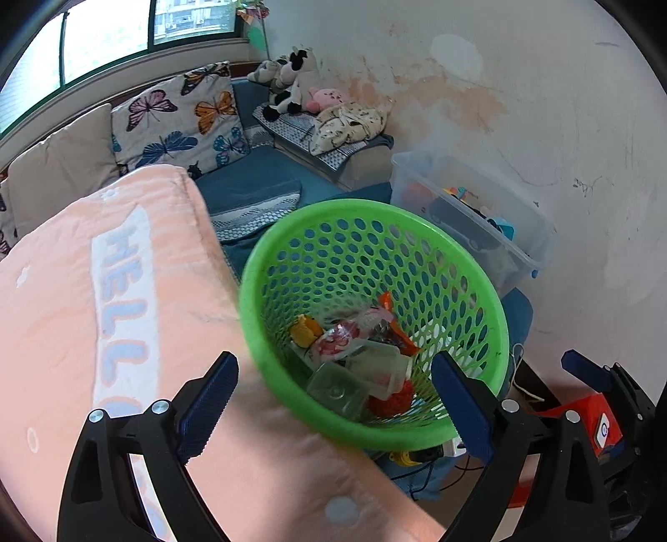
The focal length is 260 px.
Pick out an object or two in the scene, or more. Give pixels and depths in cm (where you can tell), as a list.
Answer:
- green perforated basket (375, 204): 30.2 cm
- clear plastic cup (338, 392)
- pink quilt (63, 313)

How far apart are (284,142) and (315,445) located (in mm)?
1164

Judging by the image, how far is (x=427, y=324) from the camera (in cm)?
35.4

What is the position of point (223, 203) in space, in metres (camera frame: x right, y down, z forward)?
(-0.370, -0.271, 0.782)

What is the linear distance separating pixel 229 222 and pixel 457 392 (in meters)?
0.761

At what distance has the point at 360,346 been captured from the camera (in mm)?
310

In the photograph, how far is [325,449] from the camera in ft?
0.468

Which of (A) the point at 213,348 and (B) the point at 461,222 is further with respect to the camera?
(B) the point at 461,222

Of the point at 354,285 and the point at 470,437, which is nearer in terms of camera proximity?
the point at 470,437

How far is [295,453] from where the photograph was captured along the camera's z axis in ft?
0.455

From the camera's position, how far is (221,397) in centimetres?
9.0

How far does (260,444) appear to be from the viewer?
0.459ft

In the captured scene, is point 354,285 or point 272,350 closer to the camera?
point 272,350

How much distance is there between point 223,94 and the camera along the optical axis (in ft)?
2.606

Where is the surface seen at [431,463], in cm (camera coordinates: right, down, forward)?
(18.8, 34.2, 37.6)

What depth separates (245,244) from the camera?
65.7 centimetres

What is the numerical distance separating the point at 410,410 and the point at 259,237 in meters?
0.575

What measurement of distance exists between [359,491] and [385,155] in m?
0.970
